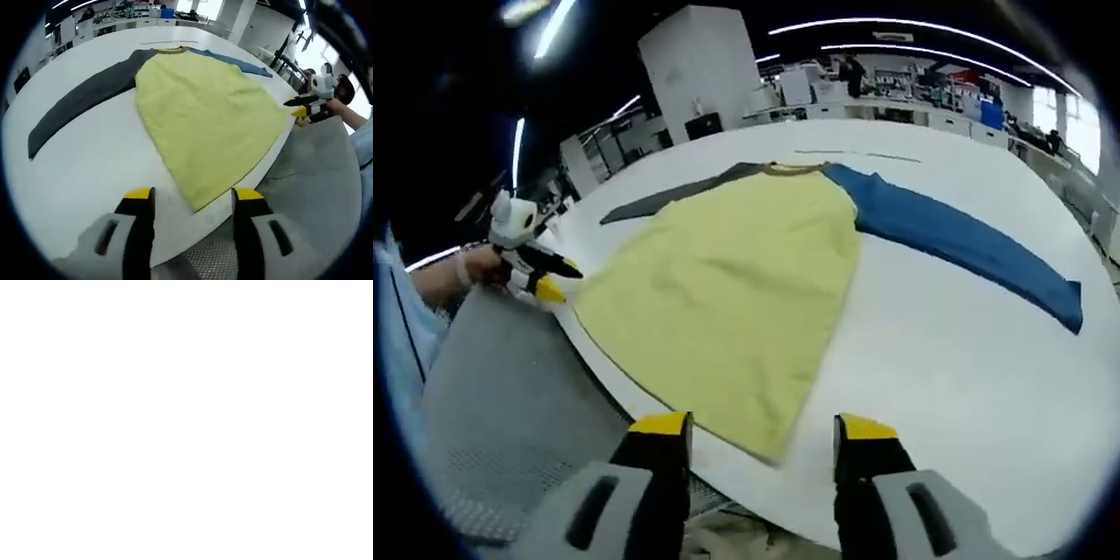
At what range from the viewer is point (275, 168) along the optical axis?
18.5 cm

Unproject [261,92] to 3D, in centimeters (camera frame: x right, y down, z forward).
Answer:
(21.5, -13.5, 31.7)

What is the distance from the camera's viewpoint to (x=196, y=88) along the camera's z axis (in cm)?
24.1

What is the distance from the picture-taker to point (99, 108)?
0.168 m

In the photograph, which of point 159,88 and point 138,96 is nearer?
point 138,96

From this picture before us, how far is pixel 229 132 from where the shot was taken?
7.85 inches

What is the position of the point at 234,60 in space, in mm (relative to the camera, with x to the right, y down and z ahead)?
(181, -324, 431)

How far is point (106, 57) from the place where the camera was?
0.889 ft

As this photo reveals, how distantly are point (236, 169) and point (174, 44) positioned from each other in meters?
0.507

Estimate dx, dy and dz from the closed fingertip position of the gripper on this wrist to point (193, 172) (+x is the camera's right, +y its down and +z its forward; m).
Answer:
(0.004, -0.005, 0.026)

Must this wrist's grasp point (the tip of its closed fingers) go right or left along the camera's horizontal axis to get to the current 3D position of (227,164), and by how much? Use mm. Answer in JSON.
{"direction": "right", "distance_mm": 53}

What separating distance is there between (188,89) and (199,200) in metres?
0.196

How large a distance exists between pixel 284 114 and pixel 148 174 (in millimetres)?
384

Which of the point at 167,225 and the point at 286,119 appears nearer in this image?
the point at 167,225

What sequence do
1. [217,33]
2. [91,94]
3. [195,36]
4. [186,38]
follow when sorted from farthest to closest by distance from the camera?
[217,33]
[195,36]
[186,38]
[91,94]

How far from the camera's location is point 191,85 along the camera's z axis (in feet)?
0.799

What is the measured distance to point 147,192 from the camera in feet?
0.313

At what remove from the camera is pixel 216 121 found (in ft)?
0.671

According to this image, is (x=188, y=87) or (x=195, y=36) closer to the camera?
(x=188, y=87)

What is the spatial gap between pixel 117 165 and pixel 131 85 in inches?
6.40

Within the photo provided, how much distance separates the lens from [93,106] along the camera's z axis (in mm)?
168

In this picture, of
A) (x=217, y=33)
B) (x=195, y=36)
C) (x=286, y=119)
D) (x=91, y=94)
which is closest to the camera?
(x=91, y=94)

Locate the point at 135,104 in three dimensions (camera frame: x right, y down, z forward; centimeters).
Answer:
(-9.8, -5.4, 18.9)

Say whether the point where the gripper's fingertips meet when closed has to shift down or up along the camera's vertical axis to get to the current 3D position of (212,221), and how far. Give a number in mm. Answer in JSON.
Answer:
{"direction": "down", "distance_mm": 52}

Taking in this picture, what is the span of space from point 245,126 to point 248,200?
6.35 inches

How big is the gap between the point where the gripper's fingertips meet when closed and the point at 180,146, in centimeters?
5.7

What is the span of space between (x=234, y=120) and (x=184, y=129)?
0.098 m
